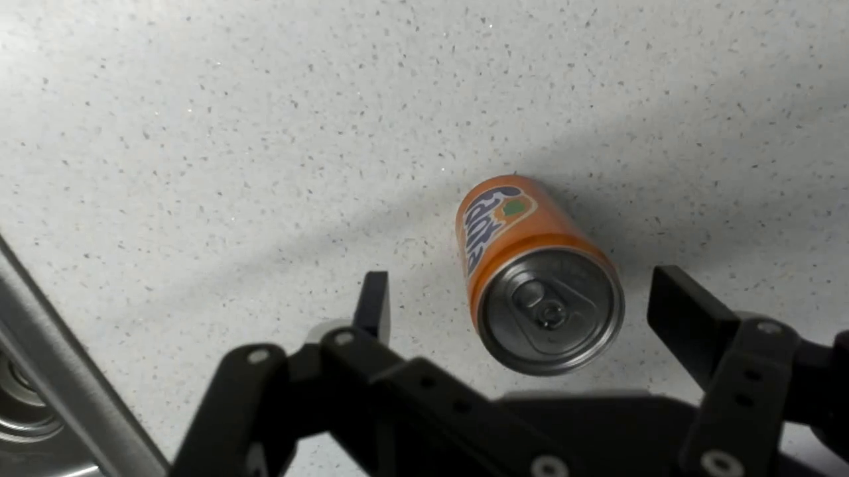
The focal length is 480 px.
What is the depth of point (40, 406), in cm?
49.4
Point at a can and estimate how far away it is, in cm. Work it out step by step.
Position in the image: (546, 300)
Endpoints: (475, 327), (580, 231)
Apparent span = √((580 − 475)² + (327 − 231)²) = 142 px
Physical span ≈ 5.3 cm
Distance = focal length × physical span ÷ apparent span = 480 × 5.3 ÷ 142 = 17.9 cm
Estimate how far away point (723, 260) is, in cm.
28.4
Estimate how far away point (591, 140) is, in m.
0.26
